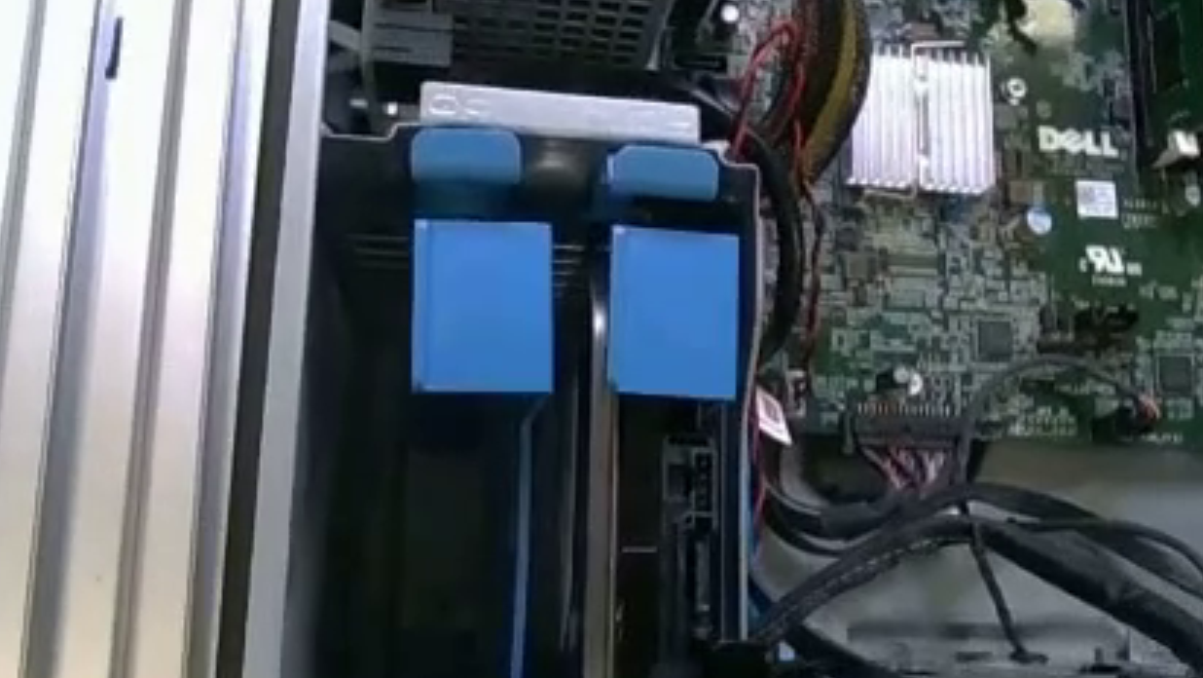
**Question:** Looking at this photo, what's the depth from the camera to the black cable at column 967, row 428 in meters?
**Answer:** Roughly 0.323 metres from the viewpoint.

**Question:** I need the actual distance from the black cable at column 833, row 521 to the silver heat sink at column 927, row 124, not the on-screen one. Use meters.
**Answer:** Around 0.120 metres.

